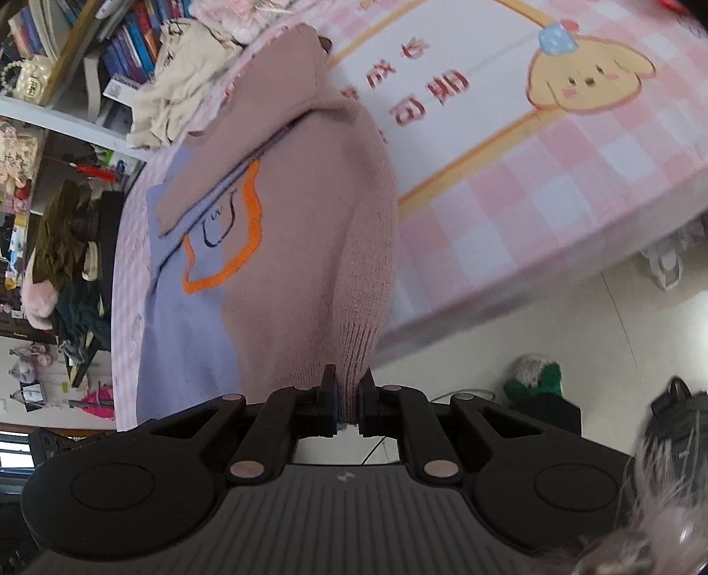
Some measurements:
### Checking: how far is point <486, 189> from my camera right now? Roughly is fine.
Somewhere near 17 cm.

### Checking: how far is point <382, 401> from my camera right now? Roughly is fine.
Somewhere near 10 cm.

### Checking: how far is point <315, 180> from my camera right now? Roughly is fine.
Somewhere near 21 cm.

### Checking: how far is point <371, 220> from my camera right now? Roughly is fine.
Somewhere near 16 cm.

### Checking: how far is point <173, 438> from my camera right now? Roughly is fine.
Somewhere near 6 cm.

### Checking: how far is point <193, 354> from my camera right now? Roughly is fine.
Somewhere near 27 cm.

